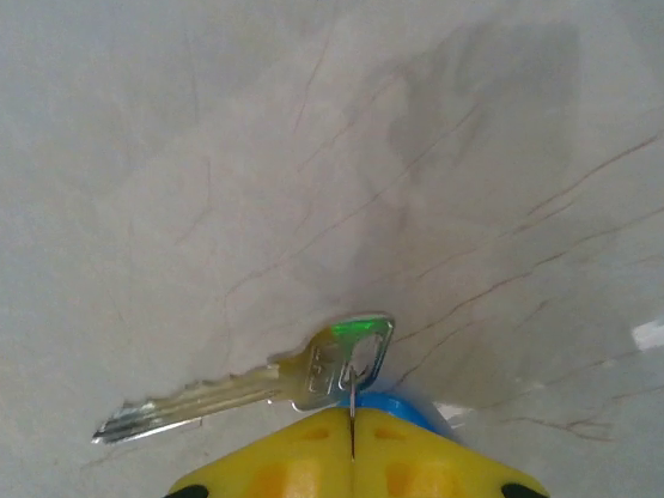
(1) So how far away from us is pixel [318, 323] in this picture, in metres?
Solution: 0.102 m or so.
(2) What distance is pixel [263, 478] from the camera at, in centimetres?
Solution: Estimated at 7.1 cm.
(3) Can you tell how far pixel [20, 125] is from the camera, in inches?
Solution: The depth is 4.3 in.
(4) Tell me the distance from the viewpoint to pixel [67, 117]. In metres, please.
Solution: Somewhere near 0.105 m.
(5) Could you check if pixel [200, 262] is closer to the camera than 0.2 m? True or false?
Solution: True.
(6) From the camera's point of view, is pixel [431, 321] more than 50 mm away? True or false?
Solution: True.
